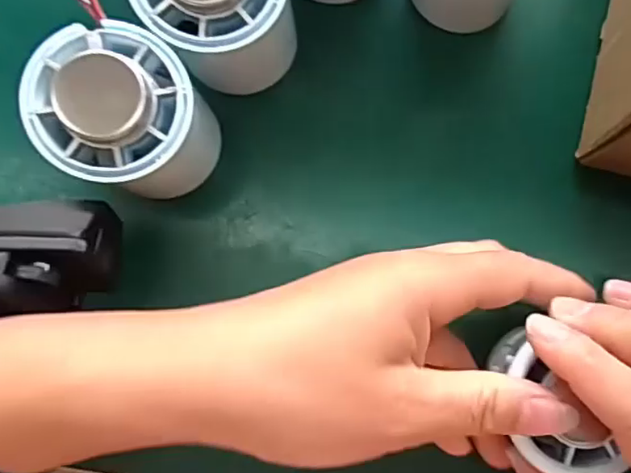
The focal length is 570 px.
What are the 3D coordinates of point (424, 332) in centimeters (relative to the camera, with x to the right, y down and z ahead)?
(3.7, 3.2, 18.3)

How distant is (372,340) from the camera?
0.565ft

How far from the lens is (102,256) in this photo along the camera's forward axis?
22.7 centimetres

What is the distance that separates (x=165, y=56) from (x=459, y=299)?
13.4cm

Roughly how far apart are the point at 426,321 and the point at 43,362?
0.11m

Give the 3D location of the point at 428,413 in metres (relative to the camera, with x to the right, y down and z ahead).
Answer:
(0.036, 0.055, 0.170)

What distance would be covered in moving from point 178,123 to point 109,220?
0.152 feet

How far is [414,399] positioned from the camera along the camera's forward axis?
0.17 metres

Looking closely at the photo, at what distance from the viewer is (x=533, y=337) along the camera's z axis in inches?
7.15

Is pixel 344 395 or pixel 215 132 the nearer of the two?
pixel 344 395

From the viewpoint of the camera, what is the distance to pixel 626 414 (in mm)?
157

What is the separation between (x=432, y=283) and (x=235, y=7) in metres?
0.12

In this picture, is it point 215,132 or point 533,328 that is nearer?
point 533,328

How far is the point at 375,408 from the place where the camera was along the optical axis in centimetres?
16.9

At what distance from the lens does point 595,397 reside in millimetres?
164

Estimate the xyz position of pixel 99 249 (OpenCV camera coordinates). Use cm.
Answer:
(-7.4, 0.6, 22.6)

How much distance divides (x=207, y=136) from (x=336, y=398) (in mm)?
140

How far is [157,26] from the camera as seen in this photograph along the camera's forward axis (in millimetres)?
221

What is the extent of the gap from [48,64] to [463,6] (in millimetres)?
168

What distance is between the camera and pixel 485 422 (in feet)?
0.58
